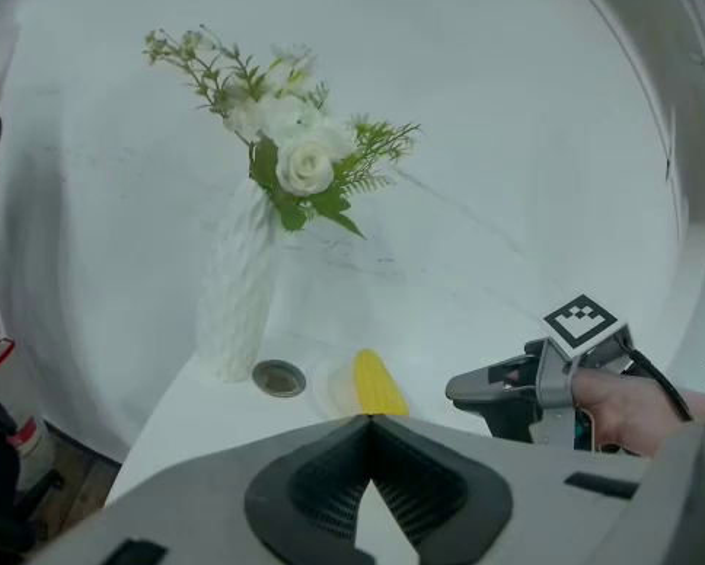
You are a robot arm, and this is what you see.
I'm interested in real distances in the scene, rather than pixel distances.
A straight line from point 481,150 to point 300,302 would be 0.425m long.
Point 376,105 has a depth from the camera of 0.300m.
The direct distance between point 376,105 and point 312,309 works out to 0.347m.
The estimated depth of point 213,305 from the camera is 0.190m.
